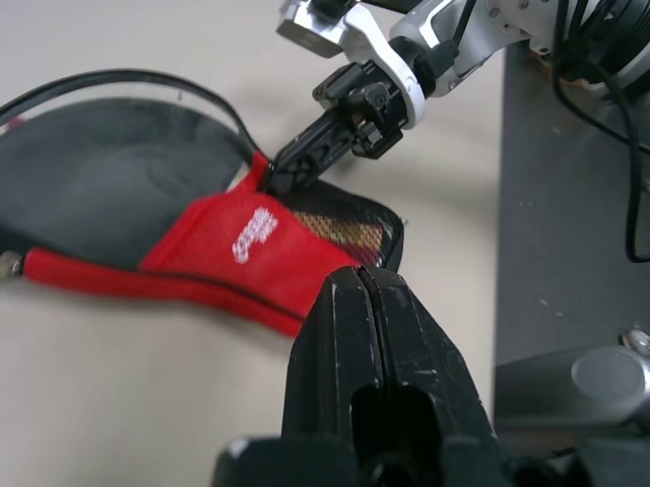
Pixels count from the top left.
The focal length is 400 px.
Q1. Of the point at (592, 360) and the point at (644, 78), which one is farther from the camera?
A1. Between the point at (592, 360) and the point at (644, 78), the one that lies farther from the camera is the point at (592, 360).

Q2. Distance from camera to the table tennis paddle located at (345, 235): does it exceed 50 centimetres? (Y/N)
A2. N

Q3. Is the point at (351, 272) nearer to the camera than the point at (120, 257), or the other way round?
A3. Between the point at (351, 272) and the point at (120, 257), the nearer to the camera turns out to be the point at (351, 272).

